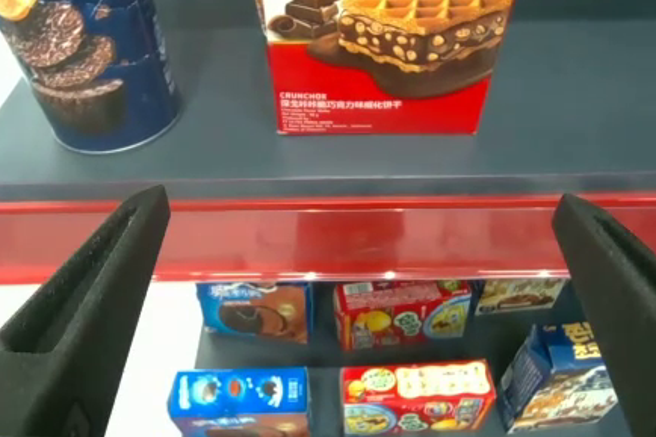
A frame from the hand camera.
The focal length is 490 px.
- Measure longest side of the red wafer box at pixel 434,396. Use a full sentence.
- Tip to tip, the red wafer box at pixel 434,396 measures about 15.1 cm.
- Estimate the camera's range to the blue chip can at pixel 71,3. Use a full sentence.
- Measured from the camera, the blue chip can at pixel 71,3 is 18.2 cm away.
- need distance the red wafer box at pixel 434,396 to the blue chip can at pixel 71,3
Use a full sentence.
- A string stretched from the red wafer box at pixel 434,396 to the blue chip can at pixel 71,3 would measure 45.0 cm.
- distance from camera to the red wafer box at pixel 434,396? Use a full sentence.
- The z-distance from the camera to the red wafer box at pixel 434,396 is 49.5 cm.
